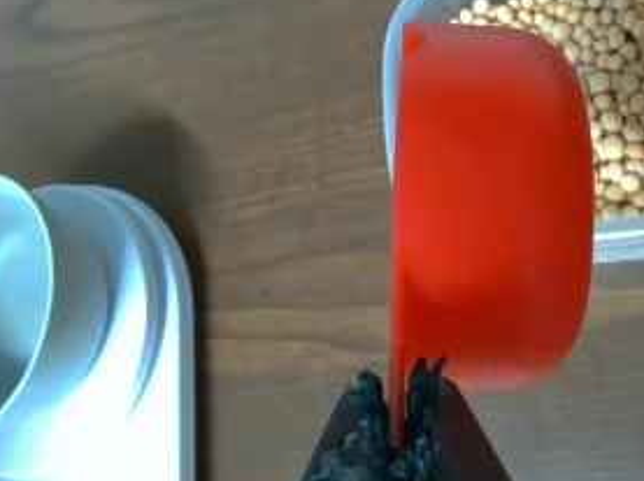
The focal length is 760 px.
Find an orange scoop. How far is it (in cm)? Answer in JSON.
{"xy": [491, 254], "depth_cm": 10.1}
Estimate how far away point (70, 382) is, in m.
0.33
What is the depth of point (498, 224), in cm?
10.2
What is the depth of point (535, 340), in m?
0.10
